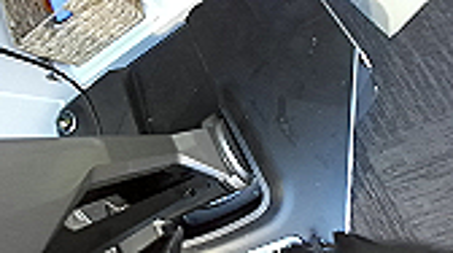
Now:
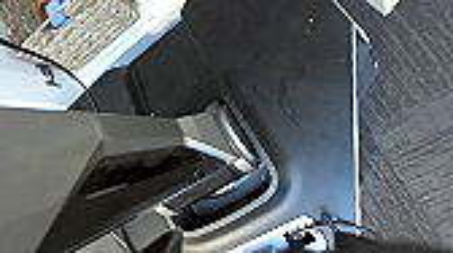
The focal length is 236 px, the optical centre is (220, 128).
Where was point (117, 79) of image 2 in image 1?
[117, 79]
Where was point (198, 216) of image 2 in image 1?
[189, 226]
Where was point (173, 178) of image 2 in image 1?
[164, 200]
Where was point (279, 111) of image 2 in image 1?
[276, 129]
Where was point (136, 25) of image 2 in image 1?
[141, 25]
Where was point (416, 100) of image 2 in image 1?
[414, 123]
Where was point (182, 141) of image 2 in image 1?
[176, 159]
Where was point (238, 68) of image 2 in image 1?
[239, 82]
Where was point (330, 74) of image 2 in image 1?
[329, 96]
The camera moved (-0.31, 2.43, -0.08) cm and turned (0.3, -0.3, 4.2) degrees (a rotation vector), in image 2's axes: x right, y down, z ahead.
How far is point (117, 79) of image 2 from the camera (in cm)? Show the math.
Same point in image 1: (117, 79)
Lens distortion: small
Without the rotation = (117, 79) rotated by (-0.3, 0.3, -4.2) degrees = (115, 88)
Parallax in y = 88 - 79 = 9 px, too small to triangulate
Estimated depth ≈ 53.7 cm
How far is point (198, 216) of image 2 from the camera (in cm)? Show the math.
Same point in image 1: (189, 226)
Lens distortion: small
Without the rotation = (189, 226) rotated by (-0.3, 0.3, -4.2) degrees = (198, 229)
Parallax in y = 229 - 216 = 13 px
Pixels from centre = 229 - 128 = 101 px
Depth = (focal length × move down - pixels from centre × move ahead) / parallax = (236 × 2.43 - 101 × (-0.08)) / 13 = (573.48 - (-8.08)) / 13 = 581.56 / 13 = 44.7 cm
